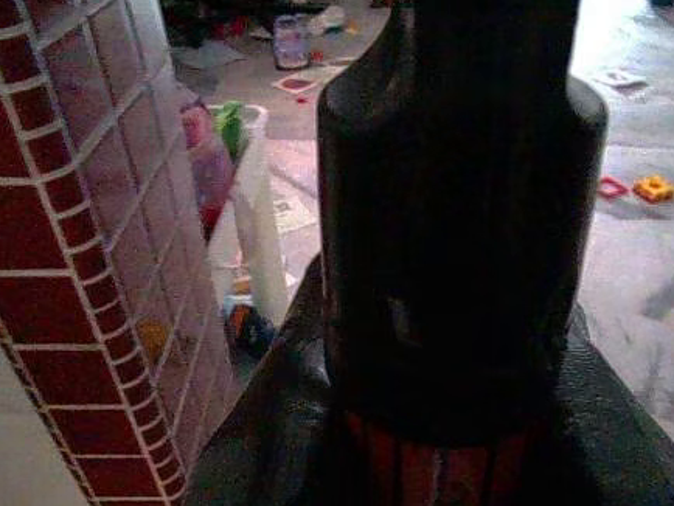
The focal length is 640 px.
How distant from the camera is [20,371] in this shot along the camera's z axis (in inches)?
13.94

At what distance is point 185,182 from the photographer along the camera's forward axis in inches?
18.04

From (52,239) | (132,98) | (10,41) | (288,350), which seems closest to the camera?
(288,350)

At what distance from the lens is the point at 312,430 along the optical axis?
60 mm

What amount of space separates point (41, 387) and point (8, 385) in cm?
2.3

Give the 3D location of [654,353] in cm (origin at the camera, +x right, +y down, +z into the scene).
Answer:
(54.0, 17.0, 103.5)

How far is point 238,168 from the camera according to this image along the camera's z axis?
0.826m

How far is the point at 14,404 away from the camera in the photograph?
380mm

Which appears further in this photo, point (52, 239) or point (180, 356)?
point (180, 356)

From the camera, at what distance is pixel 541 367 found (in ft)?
0.195

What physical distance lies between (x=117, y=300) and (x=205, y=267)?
179mm

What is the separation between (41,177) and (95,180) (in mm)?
32

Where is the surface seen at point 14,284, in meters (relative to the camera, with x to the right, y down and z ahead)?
(-0.155, 0.016, 0.314)

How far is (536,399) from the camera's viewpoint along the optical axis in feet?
0.200

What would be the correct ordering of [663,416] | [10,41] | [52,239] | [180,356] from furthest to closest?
[663,416] > [180,356] > [52,239] > [10,41]

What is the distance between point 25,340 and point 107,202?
8.8 centimetres

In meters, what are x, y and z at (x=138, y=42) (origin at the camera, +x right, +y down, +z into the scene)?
(-0.112, -0.119, 0.373)

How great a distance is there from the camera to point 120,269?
1.095 feet

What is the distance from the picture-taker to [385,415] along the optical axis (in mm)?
62

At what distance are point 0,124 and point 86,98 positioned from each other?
48 millimetres

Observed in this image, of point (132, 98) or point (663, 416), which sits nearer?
point (132, 98)

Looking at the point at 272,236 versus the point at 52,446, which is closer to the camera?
the point at 52,446

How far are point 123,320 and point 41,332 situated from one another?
0.041m
